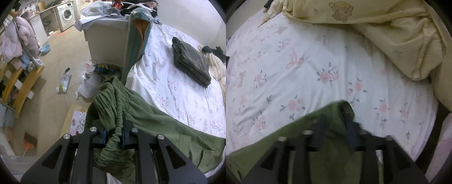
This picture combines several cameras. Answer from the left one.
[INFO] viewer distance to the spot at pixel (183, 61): 0.31 metres.
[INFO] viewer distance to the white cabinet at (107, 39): 0.55 metres.
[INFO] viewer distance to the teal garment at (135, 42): 0.32 metres.
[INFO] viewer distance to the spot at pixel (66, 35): 1.47 metres.
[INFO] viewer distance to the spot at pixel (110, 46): 0.60 metres.
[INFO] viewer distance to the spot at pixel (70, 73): 0.91 metres.
